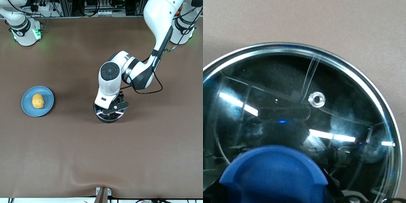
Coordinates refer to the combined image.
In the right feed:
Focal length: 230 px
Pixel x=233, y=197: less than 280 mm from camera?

Yes.

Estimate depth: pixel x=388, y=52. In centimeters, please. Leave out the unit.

24.3

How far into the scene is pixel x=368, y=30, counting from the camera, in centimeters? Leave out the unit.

23.9

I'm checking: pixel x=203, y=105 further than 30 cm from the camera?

No.

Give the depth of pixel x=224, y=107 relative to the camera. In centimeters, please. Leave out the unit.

17.5

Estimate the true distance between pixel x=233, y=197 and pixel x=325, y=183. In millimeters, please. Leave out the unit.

52

